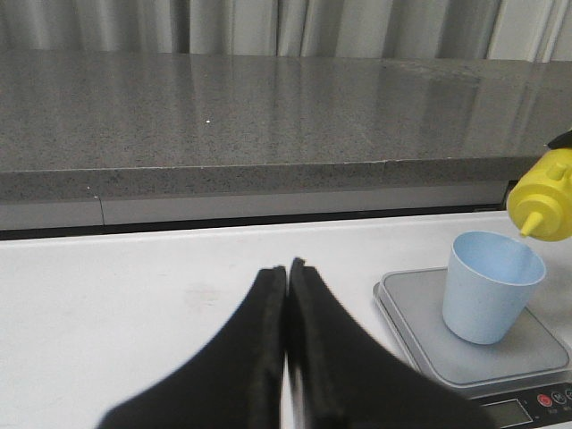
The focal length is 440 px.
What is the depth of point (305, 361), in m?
0.084
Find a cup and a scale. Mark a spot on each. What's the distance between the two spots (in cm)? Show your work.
Cup: pixel (475, 297), depth ≈ 36.6 cm
Scale: pixel (519, 375), depth ≈ 37.4 cm
Gap in the image plane ≈ 7.9 cm
Depth gap = 37.4 - 36.6 = 0.8 cm
Distance = √(gap in the image plane² + depth gap²) = √(7.9² + 0.8²) = 7.9 cm
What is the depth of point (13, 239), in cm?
55.3
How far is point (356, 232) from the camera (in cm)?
61.2
